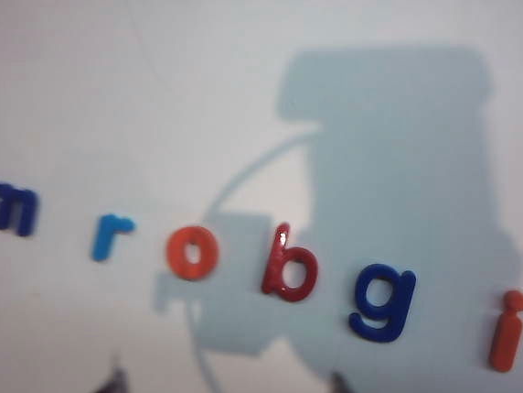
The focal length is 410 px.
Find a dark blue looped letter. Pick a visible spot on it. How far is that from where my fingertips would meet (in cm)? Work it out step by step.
Where the fingertips would meet: pixel (226, 380), depth ~ 9.6 cm
Dark blue looped letter: pixel (394, 311), depth ~ 17.4 cm
Forward = object depth - fingertip depth = 17.4 - 9.6 = 7.8 cm
Right of the fingertips ~ 6.3 cm
Down from the fingertips ~ 0.1 cm
Straight-line distance = sqrt(forward**2 + right**2 + down**2) = sqrt(7.8**2 + 6.3**2 + 0.1**2) = 10.0 cm
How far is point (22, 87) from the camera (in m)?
0.21
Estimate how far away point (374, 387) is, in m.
0.18
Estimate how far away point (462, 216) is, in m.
0.17
